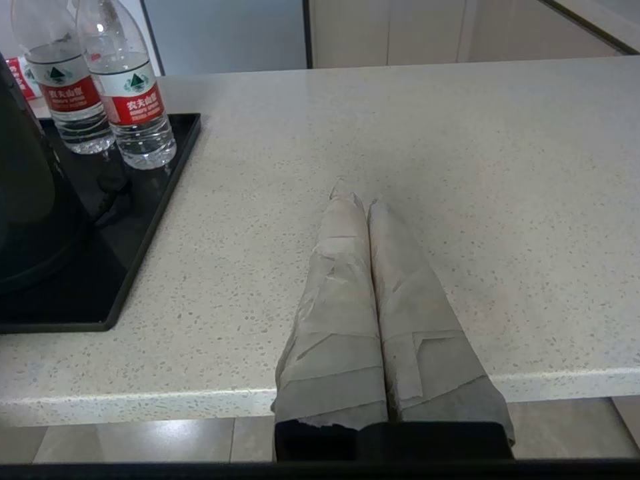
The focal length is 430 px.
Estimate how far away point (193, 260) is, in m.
0.39
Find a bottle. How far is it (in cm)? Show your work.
Pixel: (109, 32)
Endpoints: (98, 90), (153, 73)
Span in the image = √((153 - 98)² + (90 - 73)²) = 58 px
Real span ≈ 6.1 cm
Depth = focal length · real span / span in the image = 430 · 6.1 / 58 = 45.2 cm
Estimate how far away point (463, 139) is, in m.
0.51
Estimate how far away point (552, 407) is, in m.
1.10
